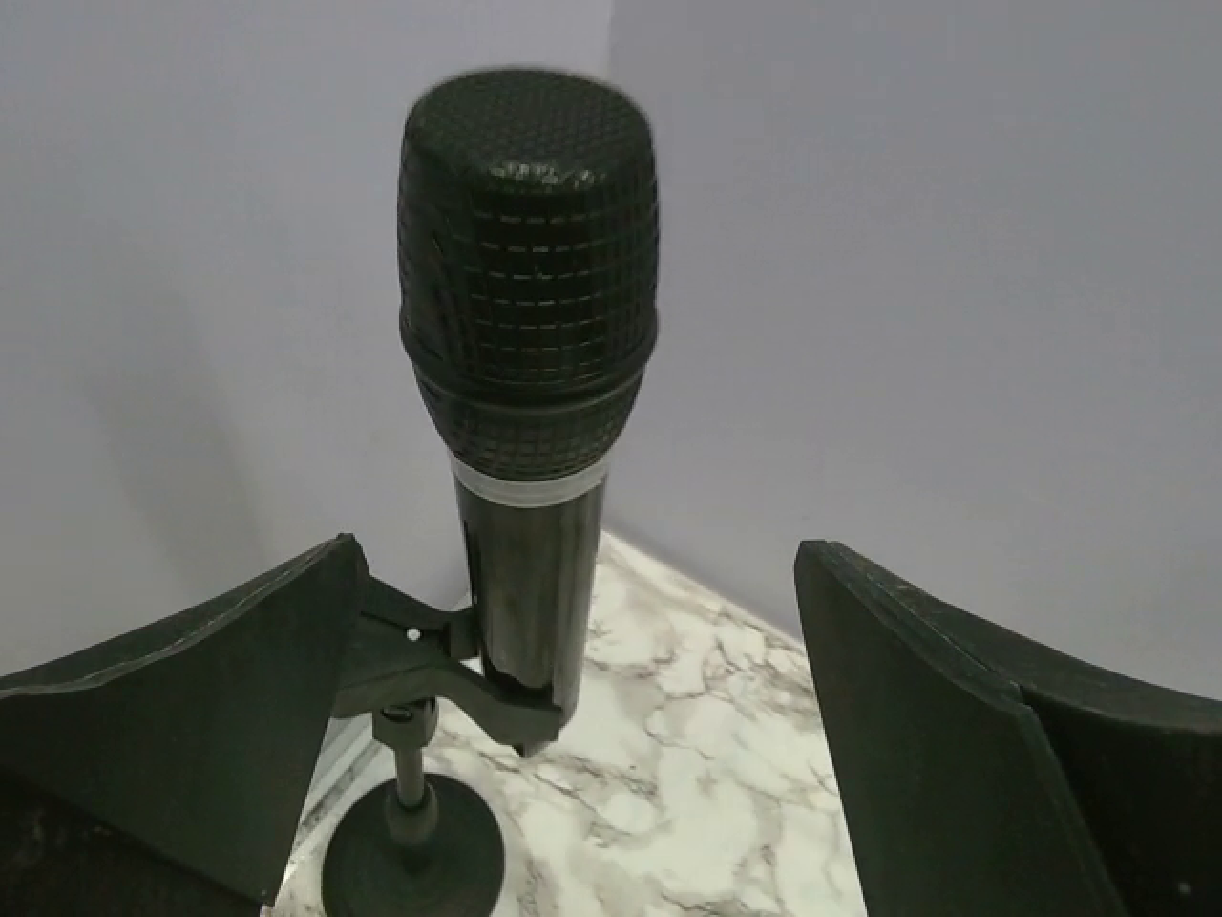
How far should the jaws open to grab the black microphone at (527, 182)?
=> 3.6 centimetres
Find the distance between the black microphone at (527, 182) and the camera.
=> 9.5 centimetres
